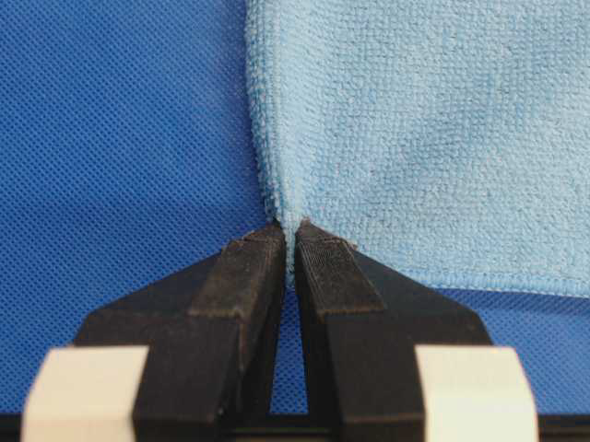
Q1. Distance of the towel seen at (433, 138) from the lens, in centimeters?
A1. 15.6 cm

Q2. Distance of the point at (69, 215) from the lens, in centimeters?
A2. 16.2 cm

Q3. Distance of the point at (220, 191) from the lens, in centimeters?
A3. 16.2 cm

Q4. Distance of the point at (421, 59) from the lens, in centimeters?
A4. 15.8 cm

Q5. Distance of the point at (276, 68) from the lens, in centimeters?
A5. 15.1 cm

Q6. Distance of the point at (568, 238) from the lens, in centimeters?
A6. 15.6 cm

